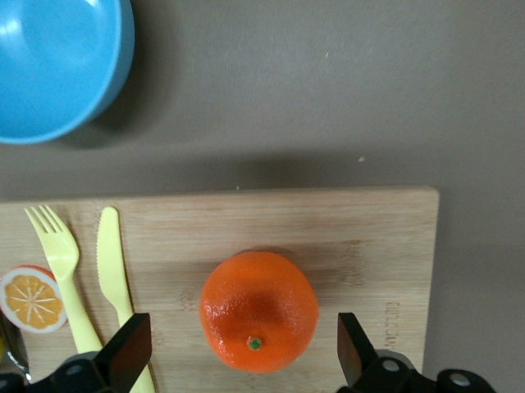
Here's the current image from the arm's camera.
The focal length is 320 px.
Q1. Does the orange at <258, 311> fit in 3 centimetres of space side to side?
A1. No.

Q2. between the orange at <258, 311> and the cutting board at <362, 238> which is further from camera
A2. The cutting board.

